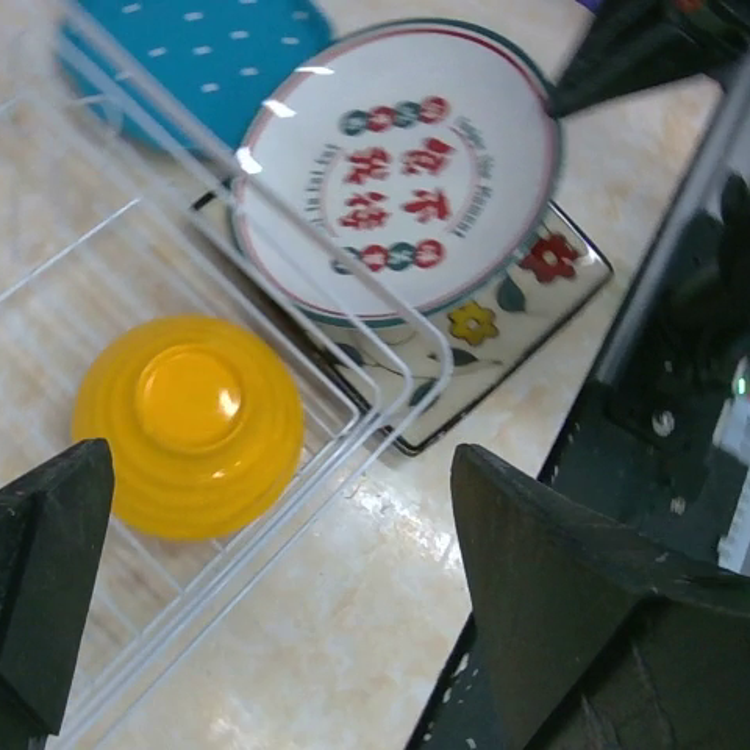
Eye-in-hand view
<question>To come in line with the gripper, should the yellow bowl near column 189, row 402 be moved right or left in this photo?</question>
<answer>right</answer>
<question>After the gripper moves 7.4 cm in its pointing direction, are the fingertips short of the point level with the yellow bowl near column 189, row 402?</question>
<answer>yes</answer>
